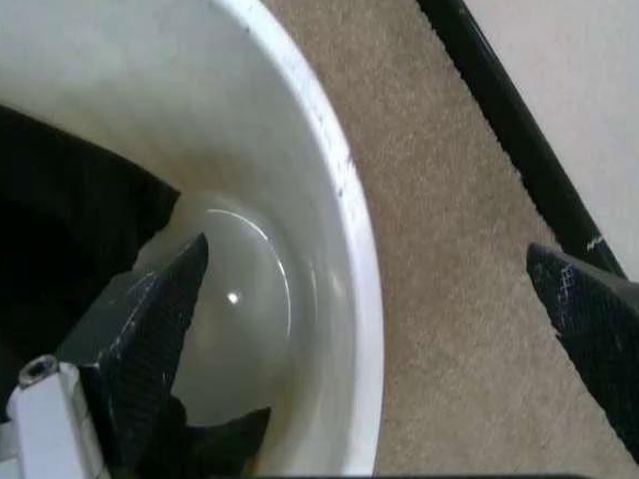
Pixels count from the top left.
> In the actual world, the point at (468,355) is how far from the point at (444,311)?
about 0.046 m
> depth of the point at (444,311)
about 0.410 m
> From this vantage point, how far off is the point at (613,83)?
about 0.296 m
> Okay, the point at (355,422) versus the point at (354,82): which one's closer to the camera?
the point at (355,422)
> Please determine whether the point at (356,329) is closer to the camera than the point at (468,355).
yes
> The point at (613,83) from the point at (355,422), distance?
about 0.325 m
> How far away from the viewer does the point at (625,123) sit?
about 0.303 m
